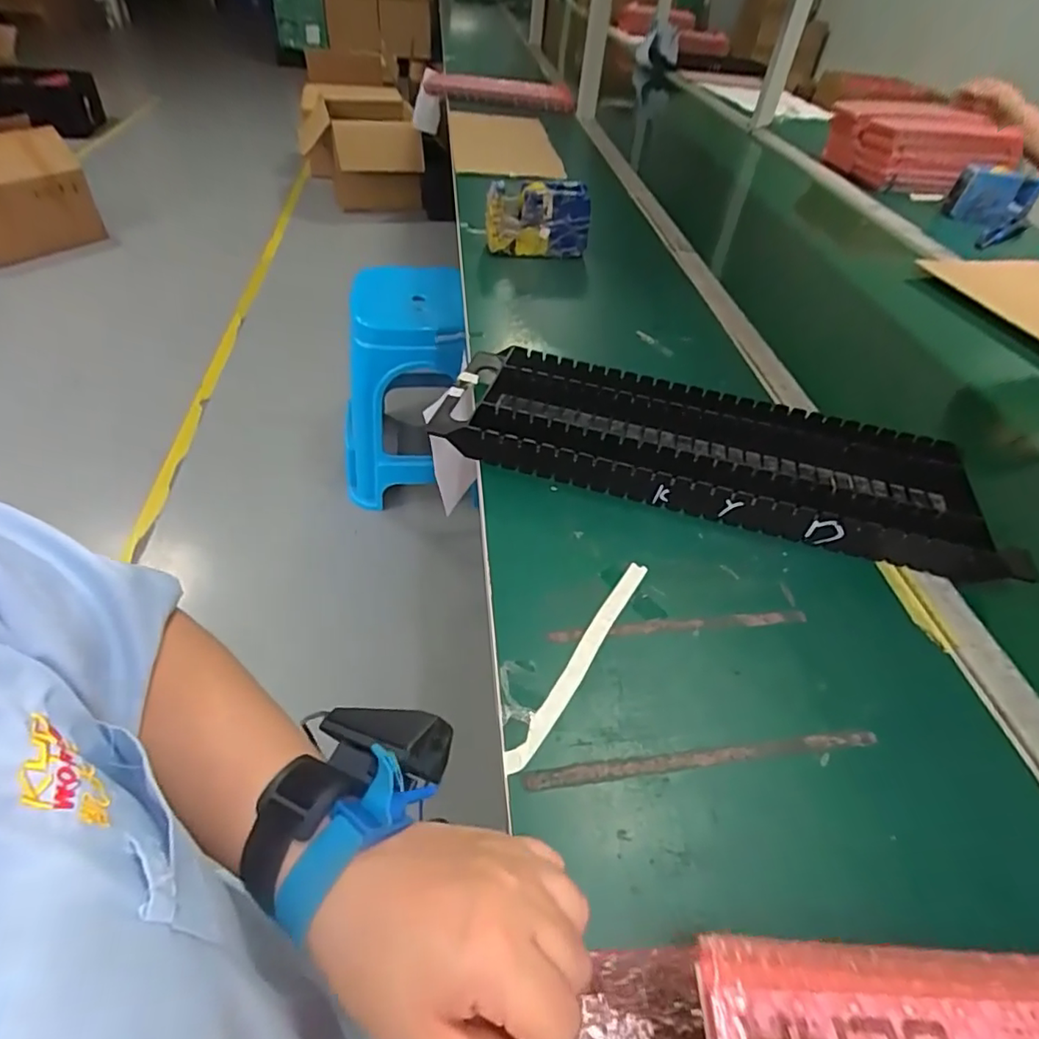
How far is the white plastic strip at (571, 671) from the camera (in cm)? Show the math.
Edges: (643, 566), (504, 776)
True span ≈ 15.7 cm
Span in the image = √((643 - 504)² + (776 - 566)²) = 252 px
Focal length ≈ 580 px
Distance = focal length · true span / span in the image = 580 · 15.7 / 252 = 36.1 cm
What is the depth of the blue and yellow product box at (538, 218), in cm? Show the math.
Edges: (485, 218), (590, 218)
True span ≈ 13.8 cm
Span in the image = 590 - 485 = 105 px
Distance = focal length · true span / span in the image = 580 · 13.8 / 105 = 76.2 cm
